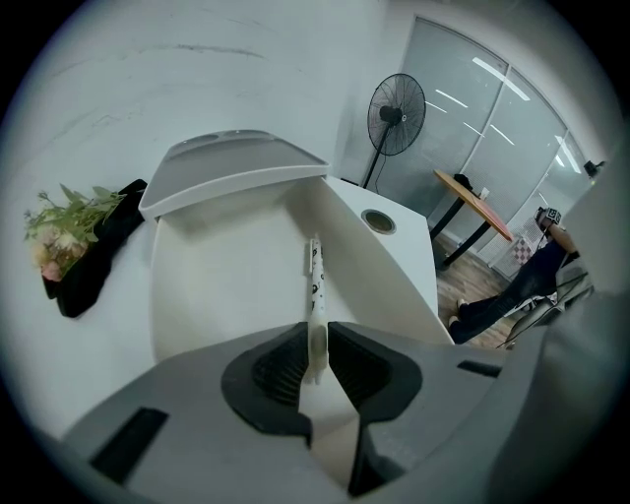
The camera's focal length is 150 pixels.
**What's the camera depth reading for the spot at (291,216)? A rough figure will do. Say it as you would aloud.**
Nineteen centimetres

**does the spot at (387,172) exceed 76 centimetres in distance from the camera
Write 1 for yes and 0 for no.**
1

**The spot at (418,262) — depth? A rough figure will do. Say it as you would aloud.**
Twenty-one centimetres

